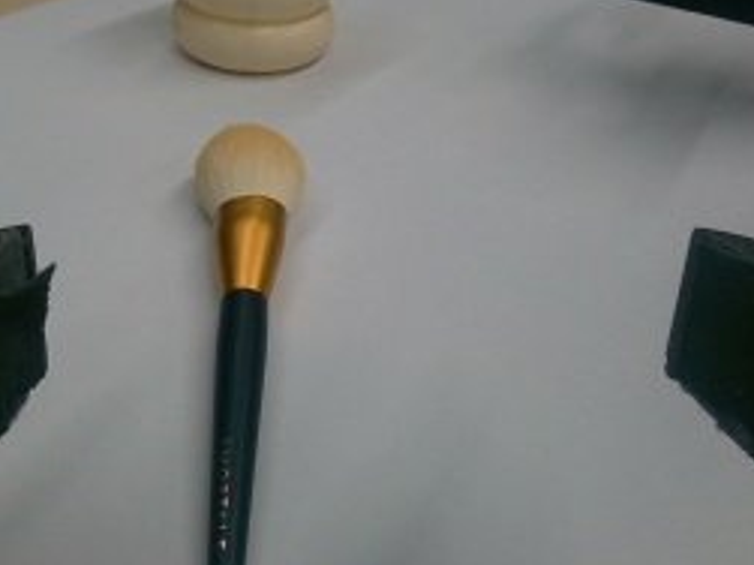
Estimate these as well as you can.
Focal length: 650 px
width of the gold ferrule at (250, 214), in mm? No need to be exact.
The gold ferrule at (250, 214): about 24 millimetres.
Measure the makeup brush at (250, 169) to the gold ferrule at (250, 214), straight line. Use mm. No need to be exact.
Somewhere around 22 millimetres.
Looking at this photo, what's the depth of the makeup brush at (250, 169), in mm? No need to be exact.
The depth is 267 millimetres.
